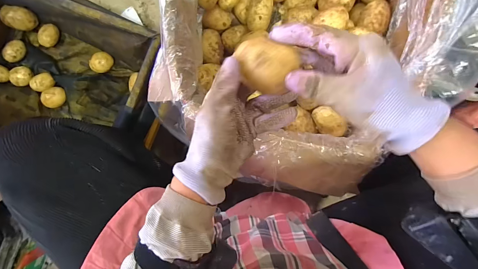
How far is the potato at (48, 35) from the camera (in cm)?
77.9
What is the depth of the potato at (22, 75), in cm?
78.0
